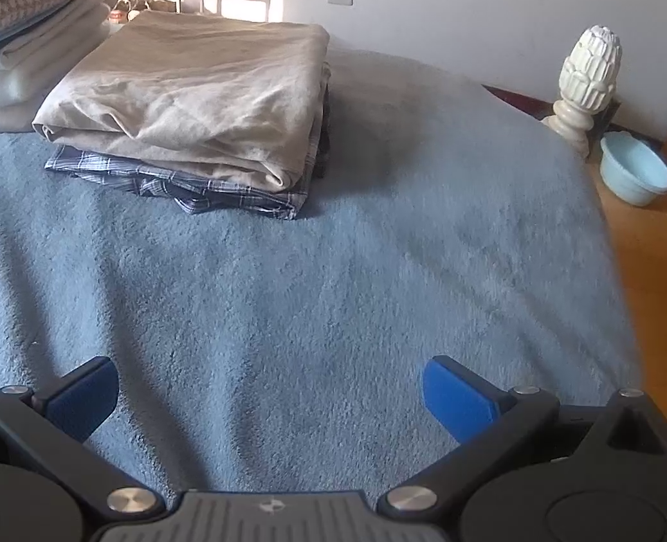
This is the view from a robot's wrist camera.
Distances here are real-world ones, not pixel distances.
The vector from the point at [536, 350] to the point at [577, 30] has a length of 159 cm.
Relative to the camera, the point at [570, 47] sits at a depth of 146 cm.
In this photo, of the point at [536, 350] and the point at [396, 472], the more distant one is the point at [536, 350].
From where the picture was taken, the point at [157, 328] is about 31 cm away.
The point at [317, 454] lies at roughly 27 cm from the camera.
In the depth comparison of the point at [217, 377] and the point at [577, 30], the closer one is the point at [217, 377].
